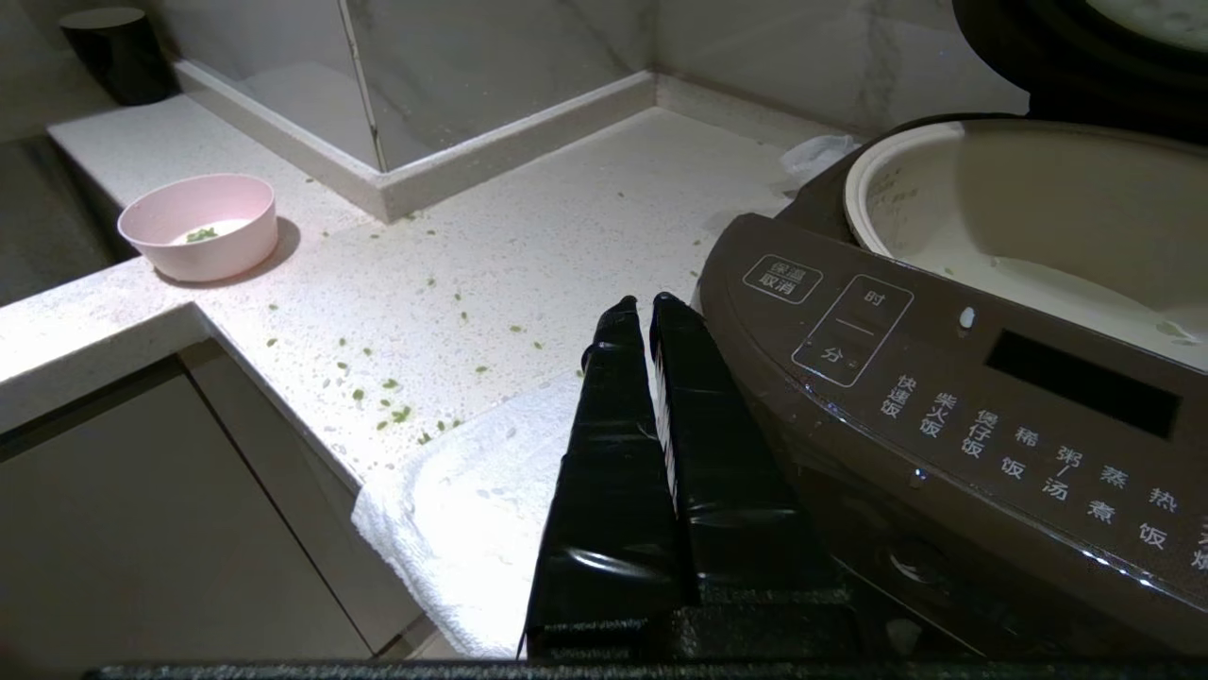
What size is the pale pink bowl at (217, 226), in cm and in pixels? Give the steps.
True size ≈ 11.9 cm
Endpoints: (126, 238), (275, 219)
Size in the image = √((275 - 126)² + (238 - 219)²) = 150 px
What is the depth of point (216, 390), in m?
0.562
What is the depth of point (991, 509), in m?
0.136
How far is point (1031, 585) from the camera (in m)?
0.131
